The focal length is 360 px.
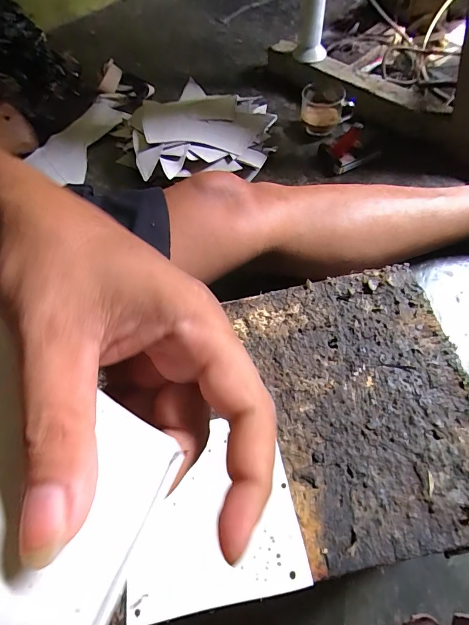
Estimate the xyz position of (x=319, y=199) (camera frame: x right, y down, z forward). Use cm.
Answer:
(10.3, -13.6, 43.9)

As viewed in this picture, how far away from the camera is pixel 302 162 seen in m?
0.632

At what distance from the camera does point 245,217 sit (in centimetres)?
39.9

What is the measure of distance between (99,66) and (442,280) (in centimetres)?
78.9

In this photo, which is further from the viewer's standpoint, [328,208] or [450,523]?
[328,208]

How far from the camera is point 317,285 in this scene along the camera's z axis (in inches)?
11.80

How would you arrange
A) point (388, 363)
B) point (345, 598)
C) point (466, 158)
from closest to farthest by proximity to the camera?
1. point (388, 363)
2. point (345, 598)
3. point (466, 158)

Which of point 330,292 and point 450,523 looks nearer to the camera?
point 450,523

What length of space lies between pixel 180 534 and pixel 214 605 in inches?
1.55

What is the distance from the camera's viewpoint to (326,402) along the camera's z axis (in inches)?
9.80

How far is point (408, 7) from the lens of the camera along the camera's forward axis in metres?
0.819

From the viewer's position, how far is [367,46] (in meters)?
0.776

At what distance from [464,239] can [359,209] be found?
0.168m

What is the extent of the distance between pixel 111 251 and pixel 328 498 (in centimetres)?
19.0

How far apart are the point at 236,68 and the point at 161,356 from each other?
0.864 meters

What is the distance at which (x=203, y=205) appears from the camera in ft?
1.299

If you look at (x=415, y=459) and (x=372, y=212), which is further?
(x=372, y=212)

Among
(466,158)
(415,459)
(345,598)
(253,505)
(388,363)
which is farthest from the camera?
(466,158)

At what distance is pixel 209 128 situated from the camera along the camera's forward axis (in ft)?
1.949

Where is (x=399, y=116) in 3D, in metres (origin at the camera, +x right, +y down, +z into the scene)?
(0.290, -0.344, 0.639)

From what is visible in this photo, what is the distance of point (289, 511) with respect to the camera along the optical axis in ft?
0.705

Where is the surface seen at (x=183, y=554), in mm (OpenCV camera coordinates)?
(-29, 140, 208)

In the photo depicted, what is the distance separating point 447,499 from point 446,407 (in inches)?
2.27
